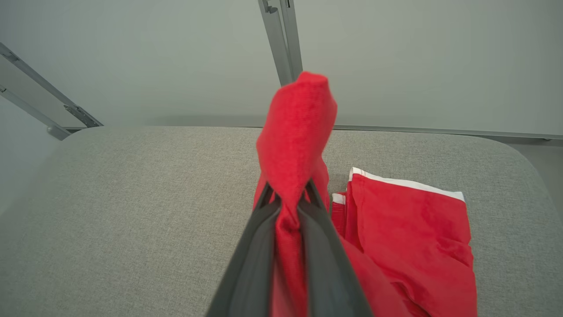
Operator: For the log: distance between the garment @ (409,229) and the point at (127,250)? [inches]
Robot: 15.4 in.
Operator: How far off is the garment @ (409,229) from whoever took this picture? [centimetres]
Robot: 25.3 cm.
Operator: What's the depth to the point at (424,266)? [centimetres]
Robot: 22.4 cm.
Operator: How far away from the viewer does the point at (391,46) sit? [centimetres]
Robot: 45.8 cm.
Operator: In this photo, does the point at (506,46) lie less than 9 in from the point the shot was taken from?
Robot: No.
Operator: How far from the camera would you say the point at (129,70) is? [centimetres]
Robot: 65.4 cm.
